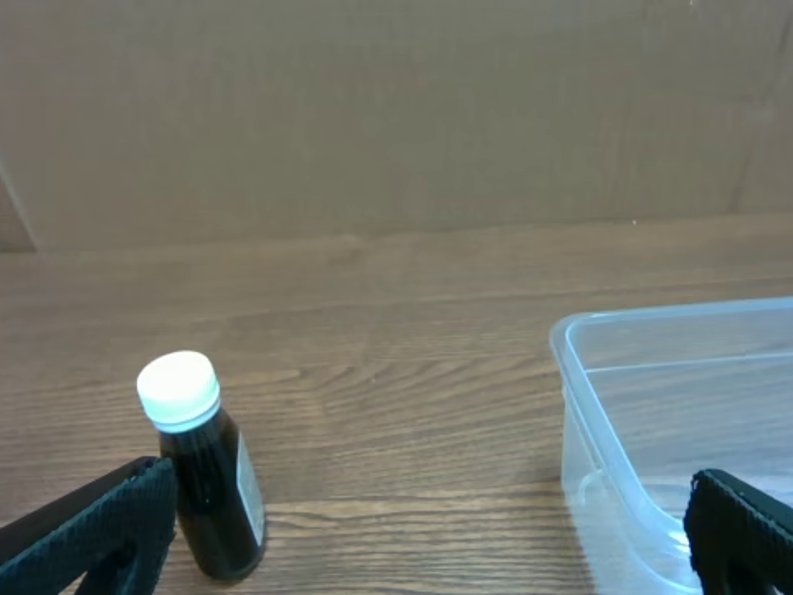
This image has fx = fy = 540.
> Robot, how far forward along the gripper's axis is the container near (788, 390) from your fingertips? No need to be exact. Tell me briefly.
Close to 178 mm.
> What is the lateral distance, with direction, from the gripper tips to the container near (788, 390)? No need to be exact. Tell me briefly.
204 mm right, approximately.
